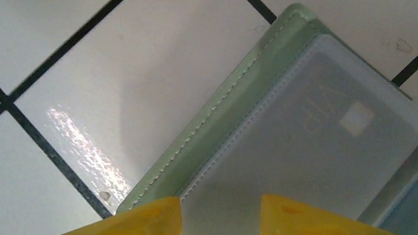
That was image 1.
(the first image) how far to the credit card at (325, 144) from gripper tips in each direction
right by 0.037 m, up by 0.014 m and forward by 0.017 m
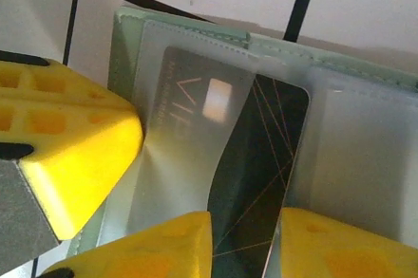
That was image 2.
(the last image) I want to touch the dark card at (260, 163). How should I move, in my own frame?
right by 0.004 m, up by 0.010 m and forward by 0.014 m
